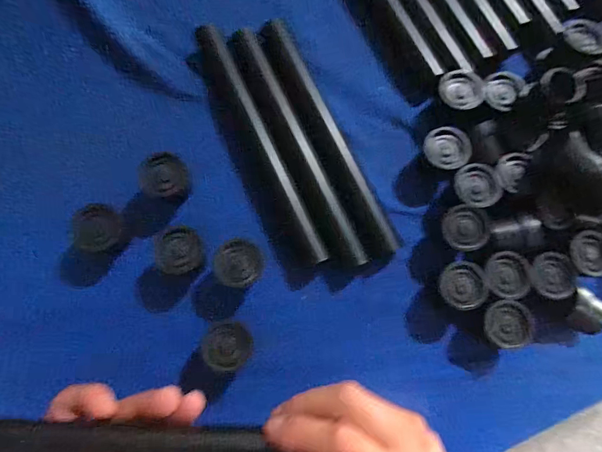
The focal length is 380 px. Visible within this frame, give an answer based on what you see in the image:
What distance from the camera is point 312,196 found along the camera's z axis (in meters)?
0.304

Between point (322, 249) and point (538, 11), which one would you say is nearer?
point (322, 249)

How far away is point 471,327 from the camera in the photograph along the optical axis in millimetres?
308

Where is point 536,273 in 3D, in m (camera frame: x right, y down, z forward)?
(0.178, 0.036, 0.289)

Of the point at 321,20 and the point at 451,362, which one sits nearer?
the point at 451,362

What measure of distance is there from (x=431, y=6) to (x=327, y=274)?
0.842 feet

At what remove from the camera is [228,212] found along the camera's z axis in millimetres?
307

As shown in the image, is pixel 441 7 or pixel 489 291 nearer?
pixel 489 291

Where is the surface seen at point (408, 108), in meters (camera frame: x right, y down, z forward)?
(0.096, -0.104, 0.340)

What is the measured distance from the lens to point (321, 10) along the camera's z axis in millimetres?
338

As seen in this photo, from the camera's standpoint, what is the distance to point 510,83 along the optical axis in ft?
1.052

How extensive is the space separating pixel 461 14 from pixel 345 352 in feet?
1.028

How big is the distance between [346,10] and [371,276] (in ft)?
0.775

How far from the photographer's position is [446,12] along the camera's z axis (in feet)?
1.132

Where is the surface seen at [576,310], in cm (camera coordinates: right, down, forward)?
(20.7, 6.4, 28.7)

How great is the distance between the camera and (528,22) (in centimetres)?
34.7

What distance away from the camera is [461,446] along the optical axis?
0.935 ft

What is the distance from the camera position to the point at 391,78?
34.3 centimetres

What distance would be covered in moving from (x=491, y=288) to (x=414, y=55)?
0.208 meters

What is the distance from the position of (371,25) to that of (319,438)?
32.9 cm

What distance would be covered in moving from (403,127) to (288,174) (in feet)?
0.373
